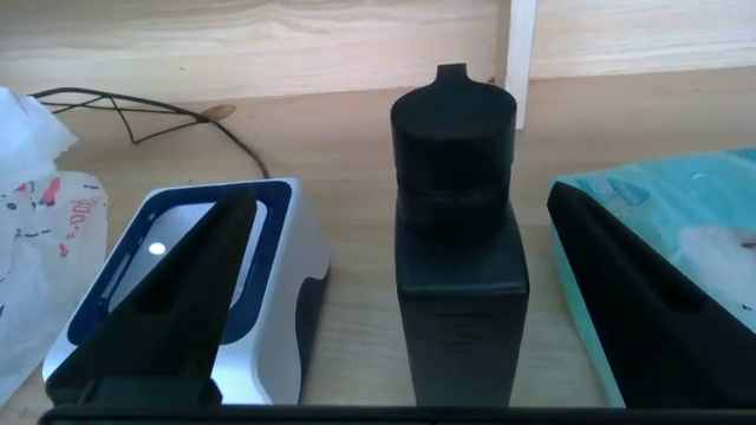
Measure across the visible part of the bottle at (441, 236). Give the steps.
Real span ≈ 3.4 cm
Edge pixels: (394, 239), (518, 232)
Apparent span = sqrt((518 - 394)^2 + (239 - 232)^2) = 124 px
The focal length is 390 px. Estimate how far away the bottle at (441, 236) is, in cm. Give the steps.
Depth = focal length * real span / apparent span = 390 * 3.4 / 124 = 10.7 cm
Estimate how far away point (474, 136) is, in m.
0.08
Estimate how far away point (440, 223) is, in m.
0.10
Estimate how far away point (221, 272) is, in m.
0.09
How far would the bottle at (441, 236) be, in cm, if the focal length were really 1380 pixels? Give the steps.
Depth = focal length * real span / apparent span = 1380 * 3.4 / 124 = 37.8 cm
